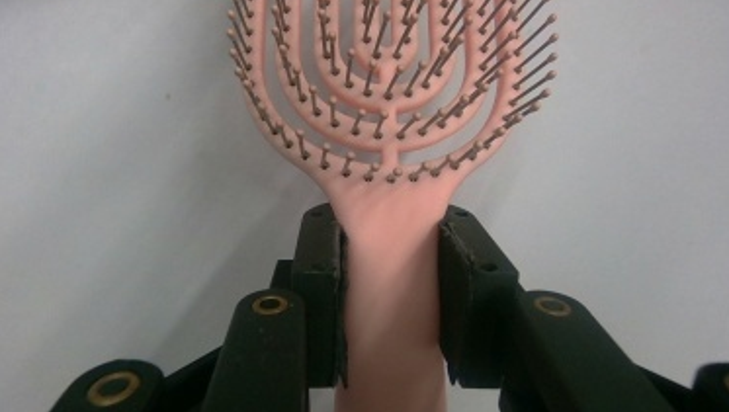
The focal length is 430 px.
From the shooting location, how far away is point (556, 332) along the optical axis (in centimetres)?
6.5

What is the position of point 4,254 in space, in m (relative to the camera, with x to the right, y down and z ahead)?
(-0.111, 0.015, 0.125)

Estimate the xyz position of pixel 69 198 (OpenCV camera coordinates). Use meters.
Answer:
(-0.095, -0.002, 0.131)

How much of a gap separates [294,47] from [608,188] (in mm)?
129

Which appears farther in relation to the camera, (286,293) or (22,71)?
(22,71)

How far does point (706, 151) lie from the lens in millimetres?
169

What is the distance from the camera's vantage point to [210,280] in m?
0.13

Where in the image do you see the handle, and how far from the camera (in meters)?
[393, 270], 0.087 meters

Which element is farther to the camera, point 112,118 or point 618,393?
point 112,118

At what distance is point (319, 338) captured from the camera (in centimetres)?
7.7

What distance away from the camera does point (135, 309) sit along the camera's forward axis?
12.6cm

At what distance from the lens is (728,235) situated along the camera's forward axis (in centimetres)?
16.0

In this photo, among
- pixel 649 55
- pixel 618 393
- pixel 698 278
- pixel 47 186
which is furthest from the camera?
pixel 649 55

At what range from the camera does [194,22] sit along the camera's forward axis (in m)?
0.15

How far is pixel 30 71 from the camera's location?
0.14 metres

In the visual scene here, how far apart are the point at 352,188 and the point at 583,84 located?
12.9 centimetres

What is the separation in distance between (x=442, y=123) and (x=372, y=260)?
0.03 meters
